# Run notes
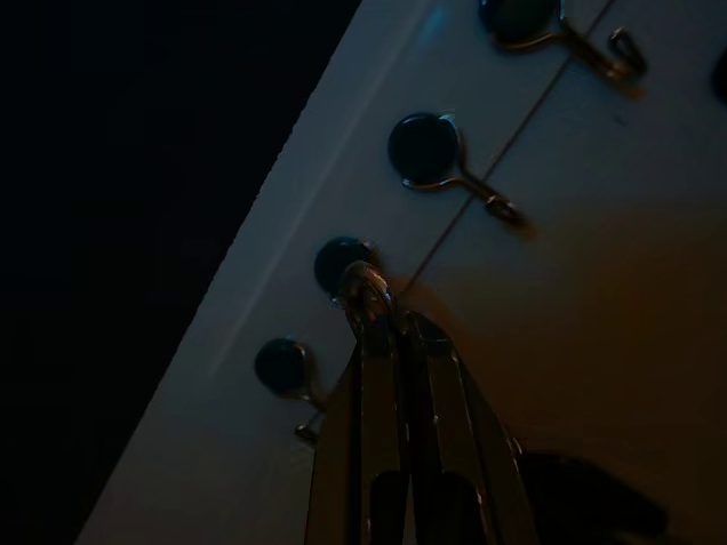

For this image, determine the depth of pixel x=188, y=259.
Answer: about 16.8 cm
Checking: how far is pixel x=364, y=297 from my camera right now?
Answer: about 13.0 cm
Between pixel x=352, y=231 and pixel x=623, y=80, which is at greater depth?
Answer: pixel x=352, y=231
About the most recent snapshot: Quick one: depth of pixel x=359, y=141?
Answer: about 13.6 cm
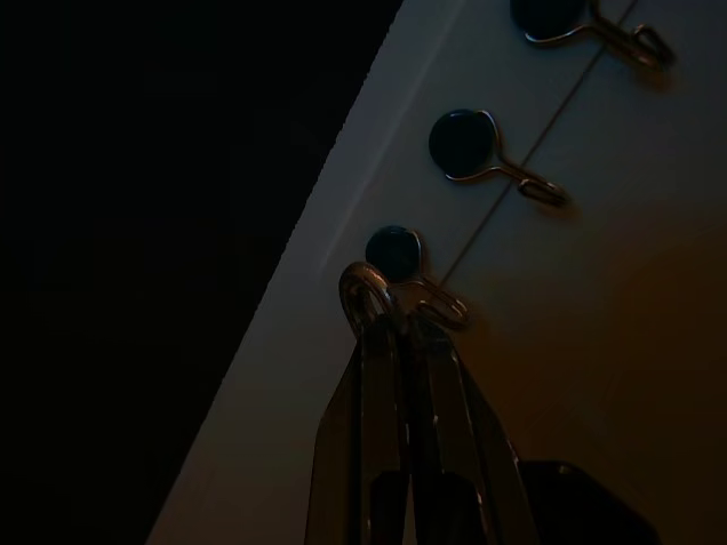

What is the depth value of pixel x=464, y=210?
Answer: about 14.9 cm
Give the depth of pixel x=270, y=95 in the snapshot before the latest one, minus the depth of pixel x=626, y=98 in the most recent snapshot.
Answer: 2.5 cm
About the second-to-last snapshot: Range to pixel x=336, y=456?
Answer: about 7.1 cm
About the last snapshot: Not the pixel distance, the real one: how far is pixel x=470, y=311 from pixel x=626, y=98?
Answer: about 7.4 cm
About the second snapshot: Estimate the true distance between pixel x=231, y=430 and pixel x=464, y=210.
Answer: about 14.9 cm
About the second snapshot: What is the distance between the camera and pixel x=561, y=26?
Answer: about 12.7 cm
